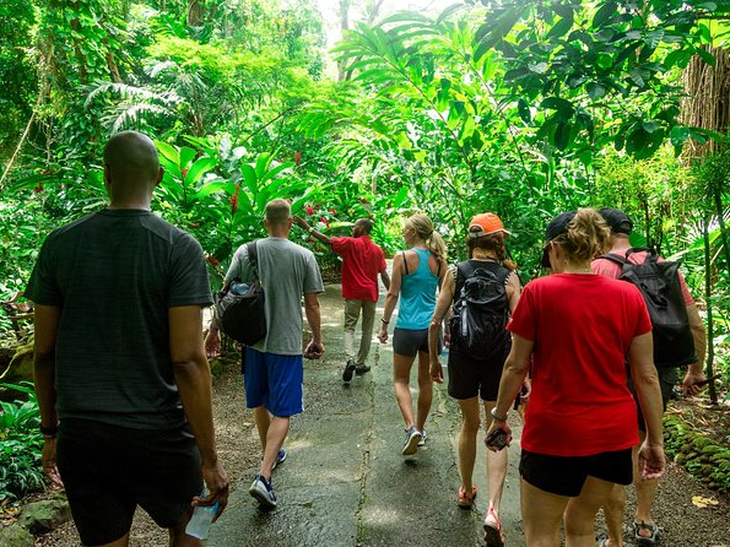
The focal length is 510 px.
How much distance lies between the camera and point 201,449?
6.05 ft

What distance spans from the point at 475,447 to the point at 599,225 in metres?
1.68

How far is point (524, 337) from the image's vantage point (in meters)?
2.22

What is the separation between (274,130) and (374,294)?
10.1 m

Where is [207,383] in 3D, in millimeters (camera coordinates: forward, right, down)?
(1859, -576, 402)

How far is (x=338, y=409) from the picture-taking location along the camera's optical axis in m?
5.39

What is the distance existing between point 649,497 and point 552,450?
4.63 feet

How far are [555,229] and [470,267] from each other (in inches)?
36.0

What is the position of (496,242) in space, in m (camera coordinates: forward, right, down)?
(3.24, 0.83, -0.20)

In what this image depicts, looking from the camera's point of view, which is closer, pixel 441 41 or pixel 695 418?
pixel 441 41

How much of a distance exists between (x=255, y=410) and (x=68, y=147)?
26.2 ft

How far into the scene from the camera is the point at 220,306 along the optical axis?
3477 millimetres

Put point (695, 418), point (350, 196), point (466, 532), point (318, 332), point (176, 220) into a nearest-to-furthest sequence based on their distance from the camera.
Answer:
1. point (466, 532)
2. point (318, 332)
3. point (695, 418)
4. point (176, 220)
5. point (350, 196)

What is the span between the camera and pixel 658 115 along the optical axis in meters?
2.98

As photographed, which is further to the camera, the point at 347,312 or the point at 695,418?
the point at 347,312

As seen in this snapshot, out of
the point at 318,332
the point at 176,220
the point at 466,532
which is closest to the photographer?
the point at 466,532

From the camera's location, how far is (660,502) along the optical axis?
12.2 feet

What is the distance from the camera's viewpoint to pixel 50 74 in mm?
8750

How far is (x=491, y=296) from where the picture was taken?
315 cm

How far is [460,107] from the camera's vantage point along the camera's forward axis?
13.3 ft

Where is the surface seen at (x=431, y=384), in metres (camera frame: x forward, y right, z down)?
(4.05, 0.52, 0.88)

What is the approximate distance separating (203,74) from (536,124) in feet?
24.3

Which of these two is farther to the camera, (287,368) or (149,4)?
(149,4)
